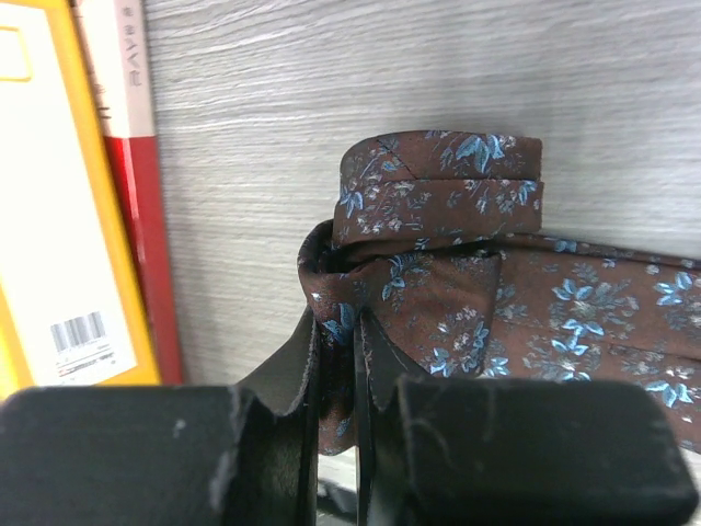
**Question:** Find the distance between pixel (422,214) and the camera.
**Answer:** 5.2 in

**Question:** How far is pixel (175,286) from pixel (211,36)?
**Answer:** 6.0 in

**Question:** From where the camera sits, does pixel (400,282) lie nearer than pixel (319,340)? Write 1 for yes and 0 for no.
**Answer:** 0

**Question:** Give me the direct distance from pixel (387,192) to pixel (152,15).
**Answer:** 7.3 in

**Question:** Would you say pixel (387,192) or pixel (211,36) is farther from the camera?
**Answer:** pixel (211,36)

**Question:** Where along the depth axis is pixel (175,286), counting from the camera?
**Answer:** 11.1 in

**Question:** What's the distance from my viewpoint to pixel (152,15)?
**Answer:** 8.9 in

